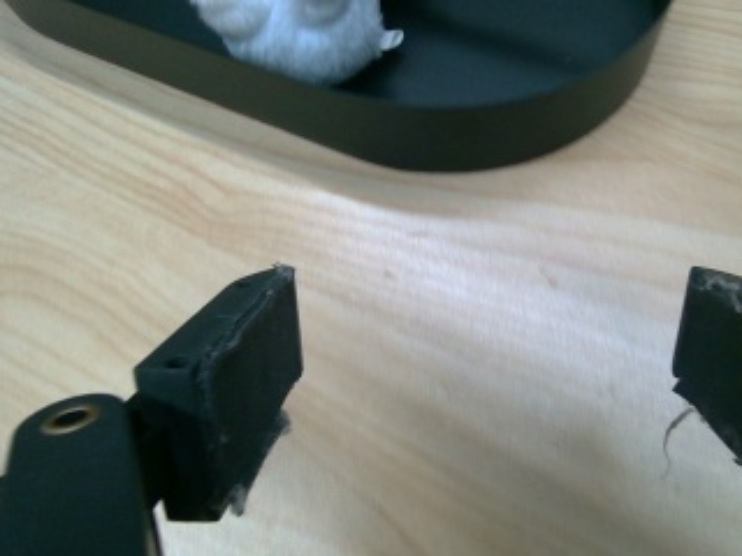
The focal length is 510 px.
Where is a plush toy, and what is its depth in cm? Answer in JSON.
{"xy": [309, 40], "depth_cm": 15.2}
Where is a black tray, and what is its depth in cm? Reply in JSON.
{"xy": [511, 72], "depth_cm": 18.0}
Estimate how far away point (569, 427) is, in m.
0.127
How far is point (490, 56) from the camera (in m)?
0.184
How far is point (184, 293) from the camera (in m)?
0.149
